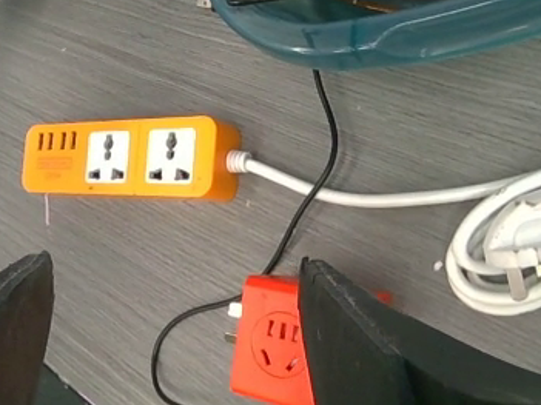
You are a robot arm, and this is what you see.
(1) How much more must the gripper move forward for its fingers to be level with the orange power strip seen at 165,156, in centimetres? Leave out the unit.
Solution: 17.4
